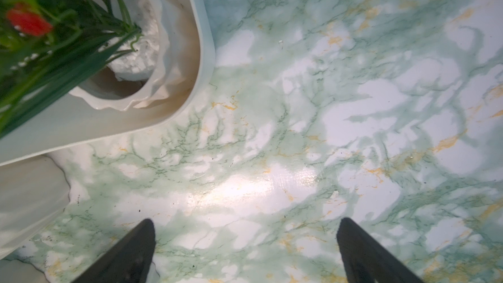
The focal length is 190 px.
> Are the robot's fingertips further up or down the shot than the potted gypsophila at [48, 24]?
Down.
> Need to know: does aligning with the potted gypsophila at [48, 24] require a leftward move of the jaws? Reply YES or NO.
YES.
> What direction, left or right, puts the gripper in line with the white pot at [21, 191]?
Left.
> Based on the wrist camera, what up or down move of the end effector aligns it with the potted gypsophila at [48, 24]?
9 cm up.
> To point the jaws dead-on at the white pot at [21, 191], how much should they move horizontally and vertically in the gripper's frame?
22 cm left, then 5 cm down.
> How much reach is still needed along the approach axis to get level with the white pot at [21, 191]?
Approx. 7 cm.
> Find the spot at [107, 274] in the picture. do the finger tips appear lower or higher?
Higher.
